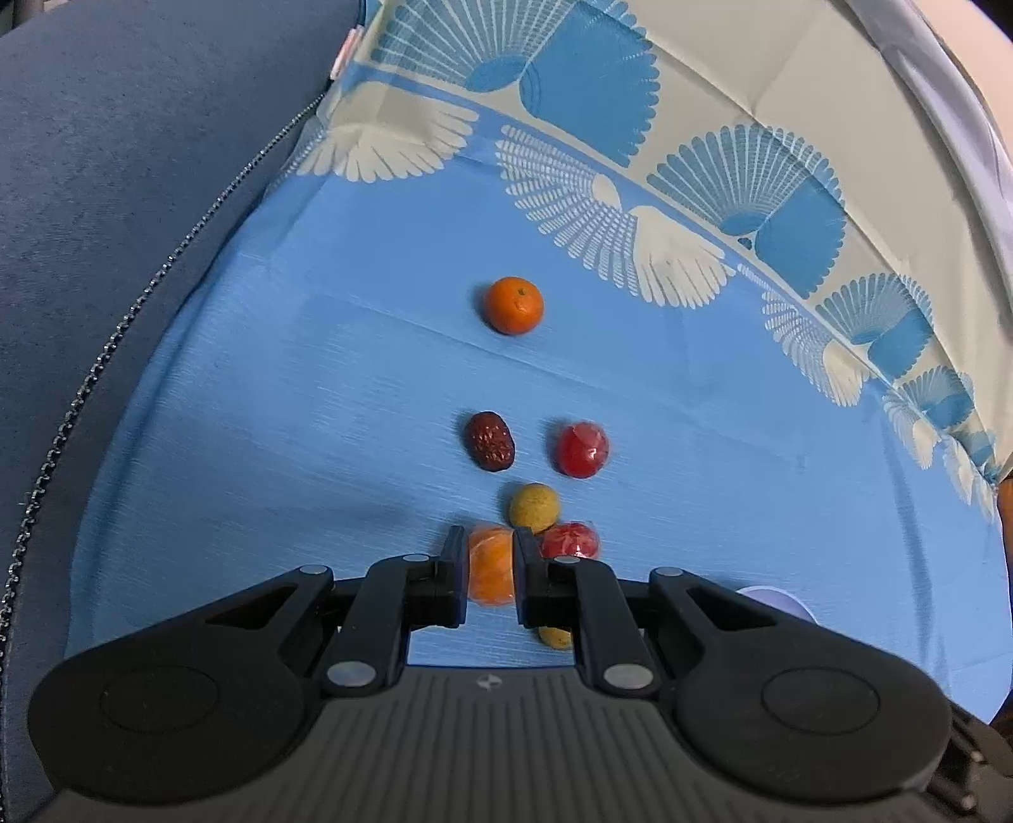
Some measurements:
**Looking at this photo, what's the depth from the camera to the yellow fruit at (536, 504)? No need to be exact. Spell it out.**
Twenty-four centimetres

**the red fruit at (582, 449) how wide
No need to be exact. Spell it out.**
Three centimetres

